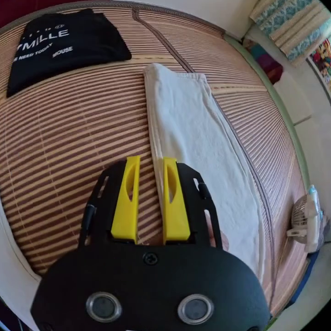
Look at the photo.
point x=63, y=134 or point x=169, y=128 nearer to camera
point x=63, y=134
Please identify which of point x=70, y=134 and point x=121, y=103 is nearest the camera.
point x=70, y=134
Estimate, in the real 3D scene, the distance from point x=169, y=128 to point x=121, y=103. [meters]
0.065
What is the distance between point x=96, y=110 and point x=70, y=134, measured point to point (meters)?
0.039
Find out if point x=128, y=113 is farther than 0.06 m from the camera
Yes
